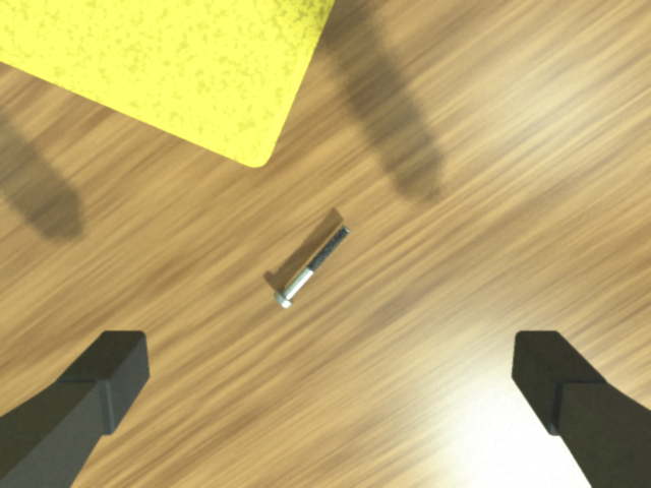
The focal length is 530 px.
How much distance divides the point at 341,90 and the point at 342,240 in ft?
0.124

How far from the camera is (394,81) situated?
131 mm

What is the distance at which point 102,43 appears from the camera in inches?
3.62

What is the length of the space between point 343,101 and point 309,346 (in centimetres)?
6.9

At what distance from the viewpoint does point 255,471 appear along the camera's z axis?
0.165m

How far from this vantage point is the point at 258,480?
0.544 ft

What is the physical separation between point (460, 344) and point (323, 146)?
0.231ft

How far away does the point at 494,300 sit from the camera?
0.498 feet

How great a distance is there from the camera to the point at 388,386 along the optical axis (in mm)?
158

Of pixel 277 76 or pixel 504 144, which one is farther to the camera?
pixel 504 144

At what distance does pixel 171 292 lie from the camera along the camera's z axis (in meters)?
0.144

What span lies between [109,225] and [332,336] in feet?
0.221

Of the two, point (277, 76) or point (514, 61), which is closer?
point (277, 76)

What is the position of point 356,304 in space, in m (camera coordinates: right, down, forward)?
(0.009, 0.017, 0.149)

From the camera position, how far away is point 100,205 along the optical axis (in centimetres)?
13.5

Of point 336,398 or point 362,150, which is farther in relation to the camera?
point 336,398

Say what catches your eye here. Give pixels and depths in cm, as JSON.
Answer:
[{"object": "bolt", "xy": [310, 268], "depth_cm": 14.1}]

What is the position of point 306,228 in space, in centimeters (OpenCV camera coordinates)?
(-0.5, -0.4, 14.1)
